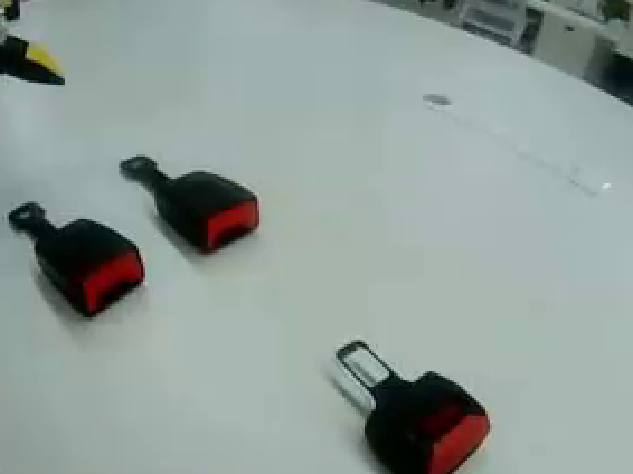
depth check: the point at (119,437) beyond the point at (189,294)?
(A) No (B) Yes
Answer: (A)
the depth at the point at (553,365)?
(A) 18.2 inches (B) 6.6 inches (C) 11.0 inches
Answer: (C)
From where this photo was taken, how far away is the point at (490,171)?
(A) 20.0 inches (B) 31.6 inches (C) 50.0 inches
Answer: (A)
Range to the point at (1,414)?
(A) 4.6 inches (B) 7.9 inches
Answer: (B)
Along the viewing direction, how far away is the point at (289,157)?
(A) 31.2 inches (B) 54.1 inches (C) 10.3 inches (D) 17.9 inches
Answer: (D)
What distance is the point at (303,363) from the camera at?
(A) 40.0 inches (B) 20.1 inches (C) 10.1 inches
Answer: (C)
